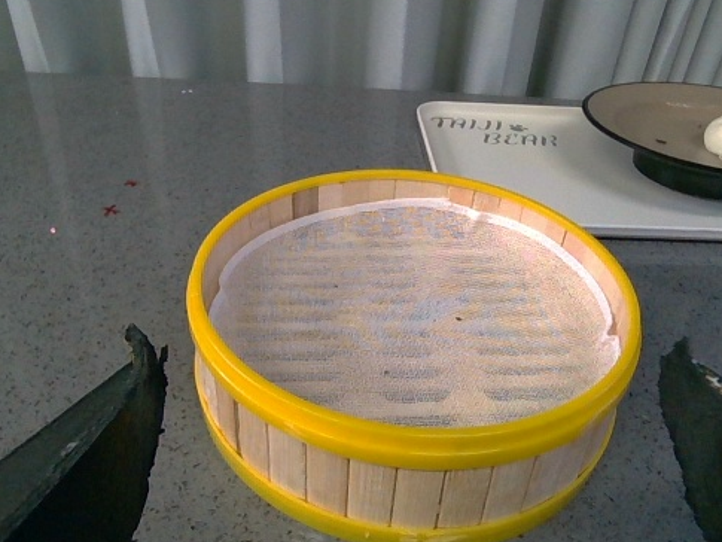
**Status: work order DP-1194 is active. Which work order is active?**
The active work order is DP-1194.

**Report the depth value at pixel column 585, row 164.**
About 0.579 m.

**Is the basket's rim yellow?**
Yes, it is.

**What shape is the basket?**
The basket is round.

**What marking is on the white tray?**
It has the words "TAIJI BEAR" written on it.

**Which is the far one, pixel column 483, row 57 or the tray at column 533, row 164?**
Pixel column 483, row 57.

